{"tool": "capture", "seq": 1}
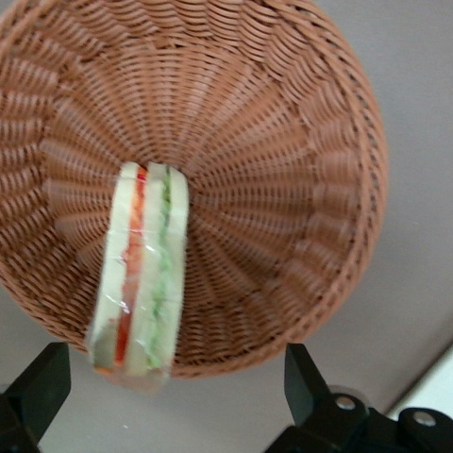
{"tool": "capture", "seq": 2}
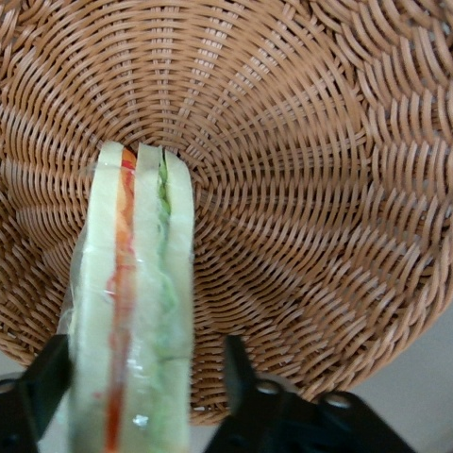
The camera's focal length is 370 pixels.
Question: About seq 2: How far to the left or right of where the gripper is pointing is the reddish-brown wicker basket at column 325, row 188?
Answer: 9.3 cm to the right.

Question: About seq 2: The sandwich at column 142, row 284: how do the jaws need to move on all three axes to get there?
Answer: Move 0.3 cm to the left, 2.9 cm up and 0.2 cm forward.

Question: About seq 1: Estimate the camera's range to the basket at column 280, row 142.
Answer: Roughly 26.7 cm.

